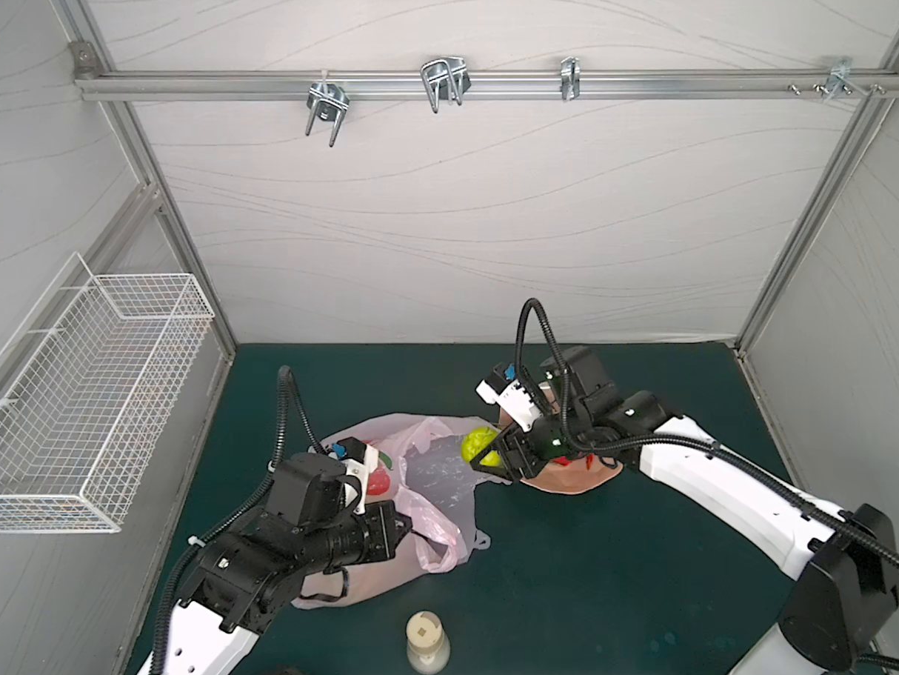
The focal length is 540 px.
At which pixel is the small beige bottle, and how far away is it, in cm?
(428, 652), 74.6 cm
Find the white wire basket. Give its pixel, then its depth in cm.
(62, 424), 70.3 cm
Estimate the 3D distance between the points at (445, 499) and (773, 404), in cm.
76.3
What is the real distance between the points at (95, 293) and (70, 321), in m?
0.070
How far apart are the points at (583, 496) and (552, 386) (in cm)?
34.0
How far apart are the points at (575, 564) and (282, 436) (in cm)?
58.6
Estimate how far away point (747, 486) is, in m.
0.513
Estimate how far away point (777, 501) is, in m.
0.493
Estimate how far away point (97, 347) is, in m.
0.779
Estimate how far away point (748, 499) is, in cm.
50.2
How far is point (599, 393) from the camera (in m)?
0.638
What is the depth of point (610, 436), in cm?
58.9
